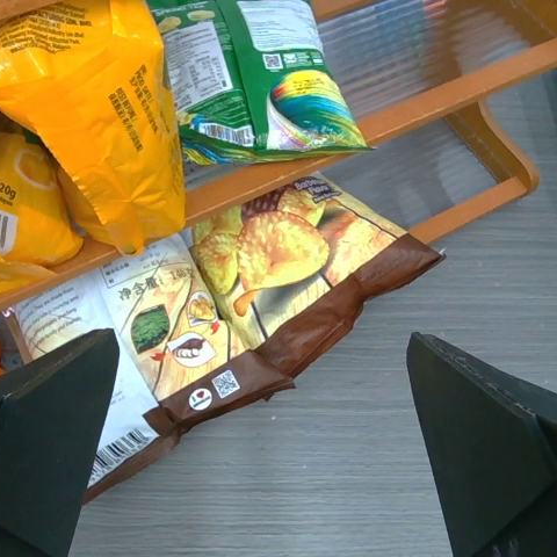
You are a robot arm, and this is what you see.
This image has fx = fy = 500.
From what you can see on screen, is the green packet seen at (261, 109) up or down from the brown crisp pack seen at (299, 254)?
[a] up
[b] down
a
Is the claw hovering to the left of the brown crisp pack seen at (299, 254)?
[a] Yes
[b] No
a
